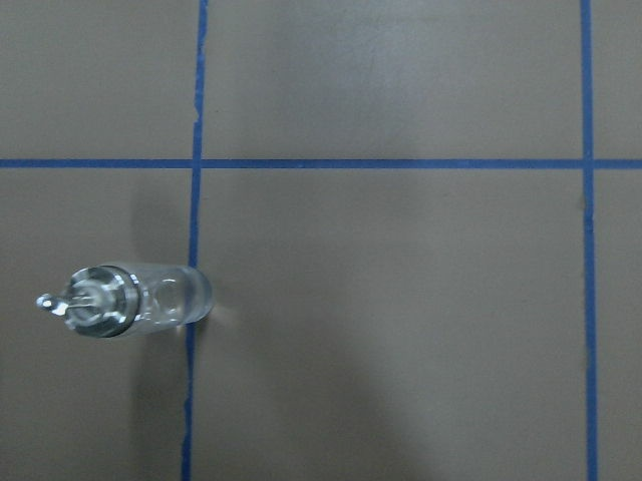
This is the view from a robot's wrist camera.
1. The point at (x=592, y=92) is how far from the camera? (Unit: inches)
It's about 18.3 in away.
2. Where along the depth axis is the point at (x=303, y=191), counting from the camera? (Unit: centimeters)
48.7 cm from the camera.
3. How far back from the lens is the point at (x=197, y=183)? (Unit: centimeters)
Somewhere near 49.9 cm.
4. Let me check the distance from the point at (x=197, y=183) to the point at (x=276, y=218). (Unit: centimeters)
It's about 9.5 cm.
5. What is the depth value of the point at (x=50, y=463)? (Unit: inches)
Around 19.5 in.
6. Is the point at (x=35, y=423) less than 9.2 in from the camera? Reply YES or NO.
NO.
